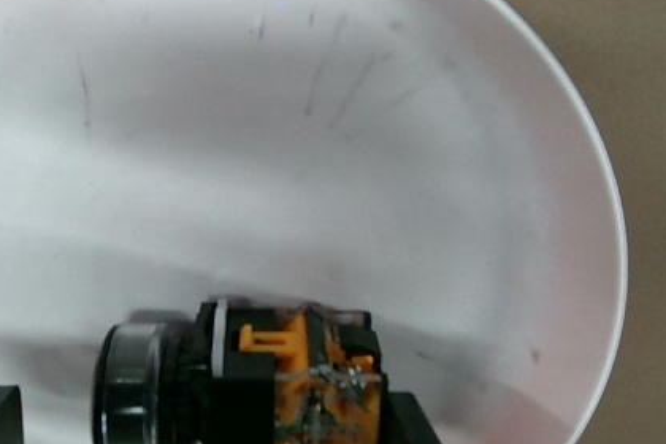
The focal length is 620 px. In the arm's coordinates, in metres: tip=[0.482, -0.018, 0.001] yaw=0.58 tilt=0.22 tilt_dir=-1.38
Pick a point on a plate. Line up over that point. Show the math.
Plate: at (165, 95)
Spot straight below the gripper: (208, 401)
Gap right in the image: about -0.008 m
Gap up in the image: about 0.083 m
Image right, in the arm's axes = (cos(yaw), sin(yaw)) = (cos(0.58), sin(0.58)) = (0.836, 0.548)
Image up, in the arm's axes = (-sin(yaw), cos(yaw)) = (-0.548, 0.836)
Move = gap right * image right + gap up * image up = -0.008 * (0.836, 0.548) + 0.083 * (-0.548, 0.836) = (-0.052, 0.065) m
New position = tip + move = (0.482, -0.018) + (-0.052, 0.065) = (0.430, 0.047) m
Length of the move = sqrt((-0.052)^2 + 0.065^2) = 0.083 m
Already lined up (within 0.02 m)? 0.083 >= 0.02, so no
